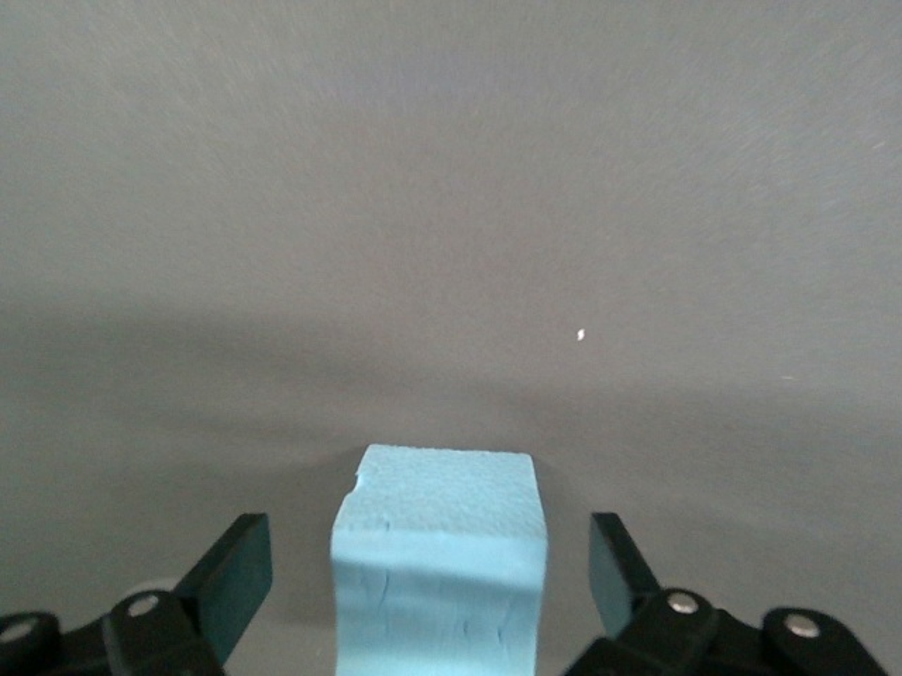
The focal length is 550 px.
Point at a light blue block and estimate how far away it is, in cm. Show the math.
Pixel: (440, 535)
Edge pixels: (333, 560), (544, 560)
Apparent span = 544 - 333 = 211 px
True span: about 5.5 cm
Distance from the camera = focal length * true span / apparent span = 550 * 5.5 / 211 = 14.3 cm
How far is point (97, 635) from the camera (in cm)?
10.3
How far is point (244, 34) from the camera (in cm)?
17.0
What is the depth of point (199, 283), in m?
0.185
